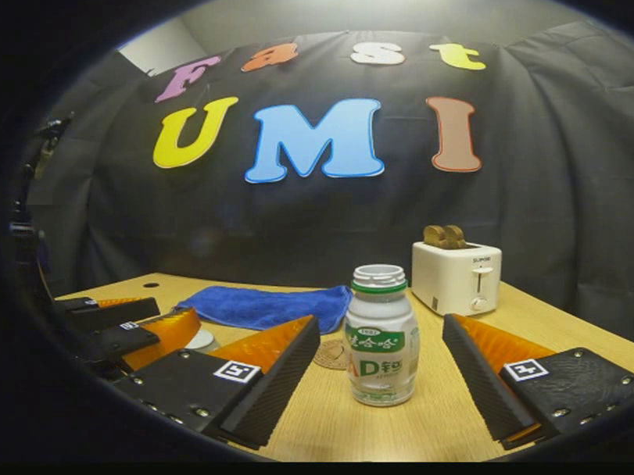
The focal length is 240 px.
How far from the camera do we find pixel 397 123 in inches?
20.53

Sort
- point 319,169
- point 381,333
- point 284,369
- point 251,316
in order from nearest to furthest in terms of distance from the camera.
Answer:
point 284,369 → point 381,333 → point 251,316 → point 319,169

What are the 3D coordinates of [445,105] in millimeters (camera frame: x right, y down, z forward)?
(331, -431, 485)

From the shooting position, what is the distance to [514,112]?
42.7cm

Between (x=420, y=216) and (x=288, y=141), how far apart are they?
0.416 m

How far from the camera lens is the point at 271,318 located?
386mm

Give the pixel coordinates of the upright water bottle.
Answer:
[380, 337]

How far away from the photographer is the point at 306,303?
1.376 feet

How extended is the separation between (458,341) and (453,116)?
2.167 feet

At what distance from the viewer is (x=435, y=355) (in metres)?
0.252

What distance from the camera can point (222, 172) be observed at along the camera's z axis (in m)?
0.653

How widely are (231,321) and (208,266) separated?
0.380 metres

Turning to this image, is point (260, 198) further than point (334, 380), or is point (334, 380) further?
point (260, 198)

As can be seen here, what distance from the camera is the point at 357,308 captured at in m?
0.172

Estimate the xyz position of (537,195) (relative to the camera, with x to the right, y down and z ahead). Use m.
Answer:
(0.634, -0.152, 0.448)

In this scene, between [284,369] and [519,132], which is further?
[519,132]

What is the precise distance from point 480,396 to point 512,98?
0.908 m

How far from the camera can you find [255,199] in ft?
2.068
